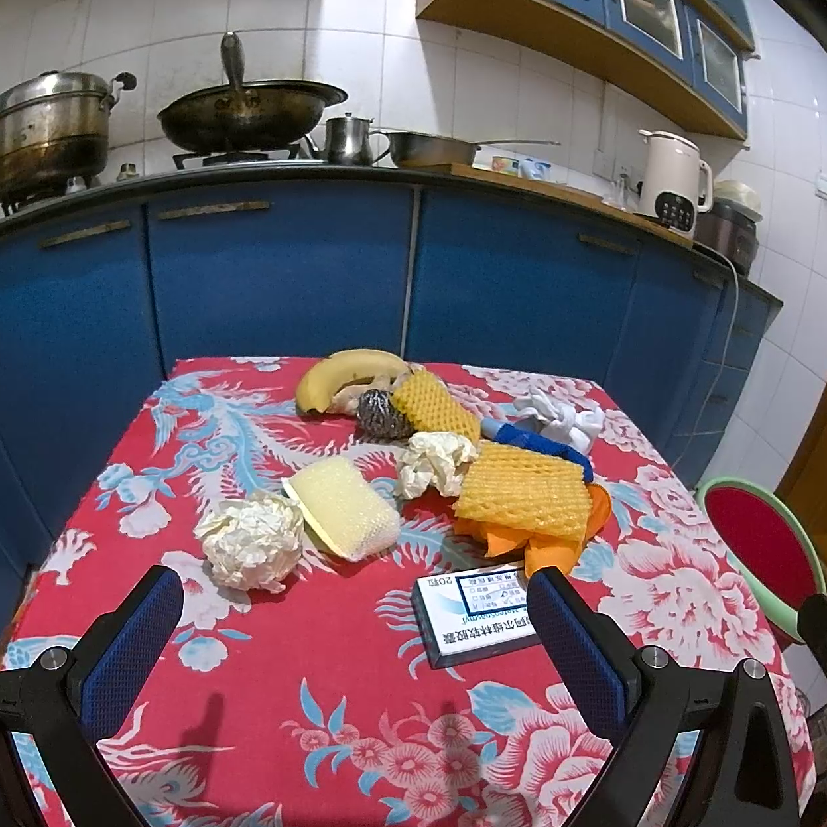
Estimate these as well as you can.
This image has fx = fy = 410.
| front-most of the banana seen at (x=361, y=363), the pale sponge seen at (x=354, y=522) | the pale sponge |
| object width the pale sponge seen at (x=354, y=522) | 49 millimeters |
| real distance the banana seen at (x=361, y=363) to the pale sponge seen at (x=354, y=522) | 227 millimeters |
